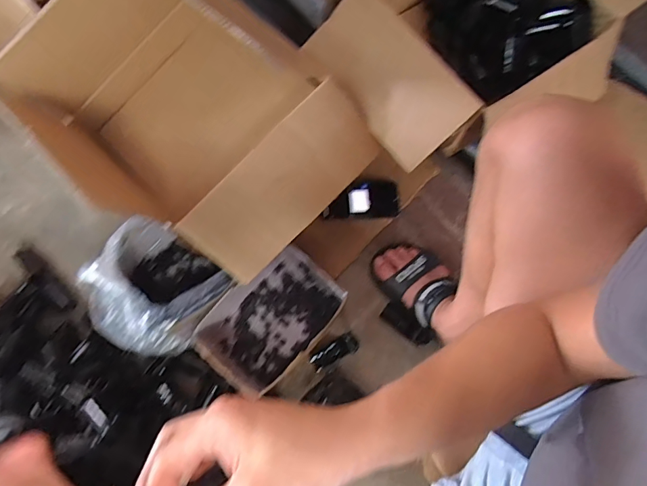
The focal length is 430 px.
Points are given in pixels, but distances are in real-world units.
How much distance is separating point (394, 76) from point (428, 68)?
49 mm

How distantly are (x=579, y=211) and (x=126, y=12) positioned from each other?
2.184 feet

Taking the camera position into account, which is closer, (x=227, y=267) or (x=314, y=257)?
(x=227, y=267)

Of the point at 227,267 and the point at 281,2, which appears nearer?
the point at 227,267

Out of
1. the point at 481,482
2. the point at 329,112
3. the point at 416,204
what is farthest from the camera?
the point at 416,204

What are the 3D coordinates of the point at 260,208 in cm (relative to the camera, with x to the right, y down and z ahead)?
(-9.3, -5.1, 64.0)

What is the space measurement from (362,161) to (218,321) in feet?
1.188

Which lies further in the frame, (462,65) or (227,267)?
(462,65)

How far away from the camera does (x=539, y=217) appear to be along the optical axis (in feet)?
1.211

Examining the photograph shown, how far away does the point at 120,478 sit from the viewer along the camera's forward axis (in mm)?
593

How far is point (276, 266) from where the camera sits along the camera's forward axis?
74.7 cm

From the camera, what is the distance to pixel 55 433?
0.603m

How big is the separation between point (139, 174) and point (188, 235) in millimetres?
211

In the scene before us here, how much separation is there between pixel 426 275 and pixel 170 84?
52.8 cm

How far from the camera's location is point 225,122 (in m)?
0.739

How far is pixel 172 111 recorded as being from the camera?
729 mm

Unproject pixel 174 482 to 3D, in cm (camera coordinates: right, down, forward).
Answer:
(-8.9, 14.4, 26.6)

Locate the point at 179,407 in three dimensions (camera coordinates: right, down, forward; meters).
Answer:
(-0.218, 0.248, 0.665)

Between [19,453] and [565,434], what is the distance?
2.104ft

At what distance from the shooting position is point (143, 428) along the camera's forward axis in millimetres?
658

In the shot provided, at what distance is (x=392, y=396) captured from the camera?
0.963ft

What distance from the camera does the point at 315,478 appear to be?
25.4cm

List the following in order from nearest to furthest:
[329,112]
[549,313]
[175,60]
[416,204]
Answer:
[549,313], [329,112], [175,60], [416,204]
